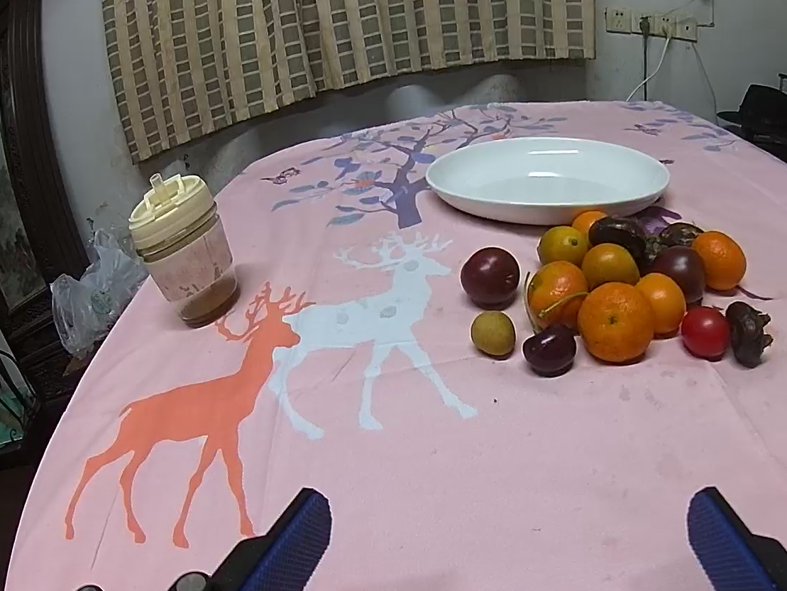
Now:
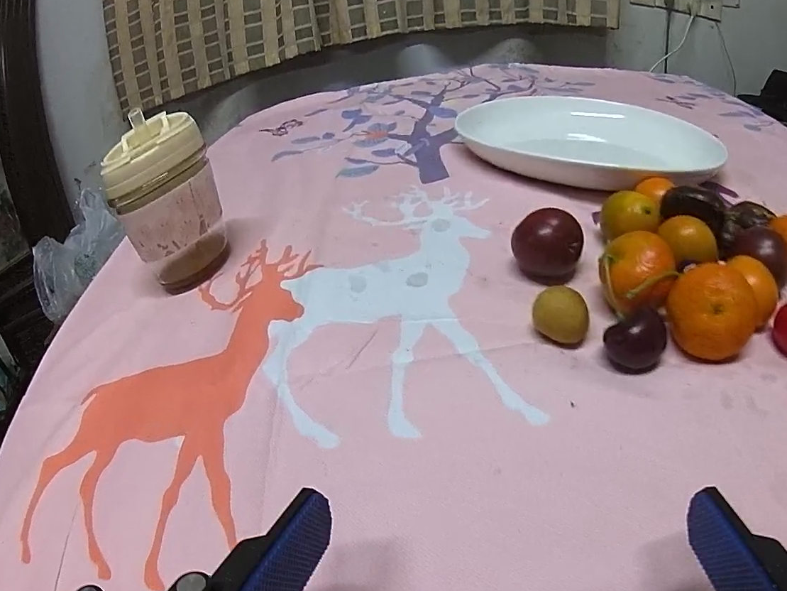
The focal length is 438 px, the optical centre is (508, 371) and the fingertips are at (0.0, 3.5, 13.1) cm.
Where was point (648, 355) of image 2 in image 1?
[558, 360]
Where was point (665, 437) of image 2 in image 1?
[567, 423]
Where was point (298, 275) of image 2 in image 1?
[295, 311]
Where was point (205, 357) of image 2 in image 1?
[222, 377]
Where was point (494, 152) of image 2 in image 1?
[457, 199]
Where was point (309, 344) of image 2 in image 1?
[303, 365]
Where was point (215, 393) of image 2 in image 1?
[231, 404]
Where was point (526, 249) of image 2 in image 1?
[471, 283]
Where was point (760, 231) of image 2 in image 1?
[678, 249]
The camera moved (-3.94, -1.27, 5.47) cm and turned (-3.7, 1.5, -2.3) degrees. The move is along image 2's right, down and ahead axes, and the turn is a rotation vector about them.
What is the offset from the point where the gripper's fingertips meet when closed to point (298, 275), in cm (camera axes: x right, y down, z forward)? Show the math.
In image 1: (295, 311)
Lens distortion: too large to triangulate
Depth ~ 24.6 cm
Right of the camera ~ -13.1 cm
Down from the camera ~ -6.0 cm
From the fingertips = (right, down, depth) - fingertips = (-13.1, -6.0, 24.6) - (0.0, 3.5, 13.1) = (-13.1, -9.5, 11.5) cm
Between the fingers? no
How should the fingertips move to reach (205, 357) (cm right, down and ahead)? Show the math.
In image 1: (222, 377)
Lens distortion: too large to triangulate
Depth ~ 20.1 cm
Right of the camera ~ -16.9 cm
Down from the camera ~ -0.8 cm
From the fingertips = (right, down, depth) - fingertips = (-16.9, -0.8, 20.1) - (0.0, 3.5, 13.1) = (-16.9, -4.3, 7.0) cm
Between the fingers? no
